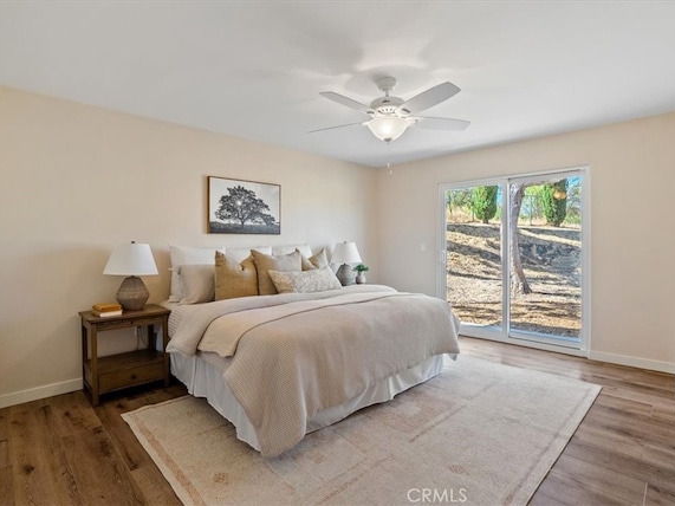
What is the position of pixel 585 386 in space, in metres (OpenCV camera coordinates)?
(2.12, 1.14, 3.03)

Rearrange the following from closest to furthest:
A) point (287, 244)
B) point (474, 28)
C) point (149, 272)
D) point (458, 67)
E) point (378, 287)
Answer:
point (474, 28)
point (458, 67)
point (149, 272)
point (378, 287)
point (287, 244)

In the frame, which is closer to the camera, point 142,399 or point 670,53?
point 670,53

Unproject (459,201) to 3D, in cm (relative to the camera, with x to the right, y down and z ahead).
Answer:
(167, -71, 487)

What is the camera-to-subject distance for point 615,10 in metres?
1.85

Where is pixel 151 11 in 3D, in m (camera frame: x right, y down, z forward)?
(-0.97, -1.26, 1.86)

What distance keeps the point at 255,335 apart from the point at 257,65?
5.85ft

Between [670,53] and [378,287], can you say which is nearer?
[670,53]

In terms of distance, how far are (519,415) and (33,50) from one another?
4.02 meters

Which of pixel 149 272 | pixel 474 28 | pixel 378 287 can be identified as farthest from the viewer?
pixel 378 287

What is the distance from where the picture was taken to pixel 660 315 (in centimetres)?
338

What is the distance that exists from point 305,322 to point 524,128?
3129 mm

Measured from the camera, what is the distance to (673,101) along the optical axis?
303cm

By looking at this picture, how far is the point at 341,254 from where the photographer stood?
15.4 feet

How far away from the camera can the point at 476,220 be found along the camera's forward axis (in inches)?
186

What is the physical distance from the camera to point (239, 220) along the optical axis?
4061 millimetres

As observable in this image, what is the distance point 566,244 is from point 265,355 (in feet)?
12.0

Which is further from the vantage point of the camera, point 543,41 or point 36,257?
point 36,257

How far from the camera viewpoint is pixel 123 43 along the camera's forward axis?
7.06 feet

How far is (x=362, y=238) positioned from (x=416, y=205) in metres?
0.97

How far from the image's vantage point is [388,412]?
8.46 feet

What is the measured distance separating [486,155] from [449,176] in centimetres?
54

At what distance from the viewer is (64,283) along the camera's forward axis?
9.69 feet
